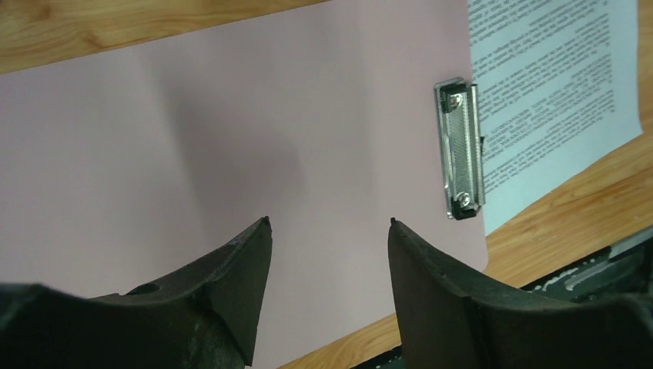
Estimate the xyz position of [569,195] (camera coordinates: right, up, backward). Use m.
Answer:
(0.207, -0.007, -0.288)

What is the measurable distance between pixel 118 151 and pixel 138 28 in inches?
2.35

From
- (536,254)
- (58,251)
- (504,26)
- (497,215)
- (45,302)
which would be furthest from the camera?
(536,254)

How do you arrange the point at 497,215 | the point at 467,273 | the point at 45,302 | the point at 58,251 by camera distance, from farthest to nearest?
1. the point at 497,215
2. the point at 58,251
3. the point at 467,273
4. the point at 45,302

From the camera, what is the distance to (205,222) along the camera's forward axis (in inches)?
7.46

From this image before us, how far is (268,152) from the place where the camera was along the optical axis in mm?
190

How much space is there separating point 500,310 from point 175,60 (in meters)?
0.171

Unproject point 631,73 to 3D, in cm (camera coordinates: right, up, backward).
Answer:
(24.3, 9.3, -26.8)

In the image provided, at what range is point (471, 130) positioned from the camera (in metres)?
0.224

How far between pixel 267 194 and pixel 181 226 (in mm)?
51

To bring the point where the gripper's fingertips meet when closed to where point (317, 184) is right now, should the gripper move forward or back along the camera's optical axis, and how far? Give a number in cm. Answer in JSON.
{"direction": "forward", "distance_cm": 5.6}

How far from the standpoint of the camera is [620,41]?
0.835 feet

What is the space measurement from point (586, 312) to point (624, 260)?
0.417 m

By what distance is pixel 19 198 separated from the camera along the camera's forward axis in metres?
0.157

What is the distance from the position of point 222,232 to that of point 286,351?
10.4 cm

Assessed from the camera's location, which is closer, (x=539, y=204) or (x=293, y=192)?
(x=293, y=192)

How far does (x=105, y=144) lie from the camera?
0.162 m

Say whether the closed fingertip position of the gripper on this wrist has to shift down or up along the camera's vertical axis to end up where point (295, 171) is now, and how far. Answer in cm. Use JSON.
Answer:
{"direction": "up", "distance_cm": 2.7}

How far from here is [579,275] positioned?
32.9 cm

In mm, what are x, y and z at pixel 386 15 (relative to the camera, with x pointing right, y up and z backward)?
(31, 99, -189)

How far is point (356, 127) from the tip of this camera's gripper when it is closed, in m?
0.078

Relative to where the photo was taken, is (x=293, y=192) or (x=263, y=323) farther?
(x=263, y=323)

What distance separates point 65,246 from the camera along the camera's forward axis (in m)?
0.169

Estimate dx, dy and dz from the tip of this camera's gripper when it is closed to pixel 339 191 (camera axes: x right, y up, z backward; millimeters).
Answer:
(6, 15, -63)

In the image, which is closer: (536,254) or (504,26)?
(504,26)

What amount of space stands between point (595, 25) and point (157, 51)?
11.62 inches

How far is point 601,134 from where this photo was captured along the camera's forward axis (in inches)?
10.95
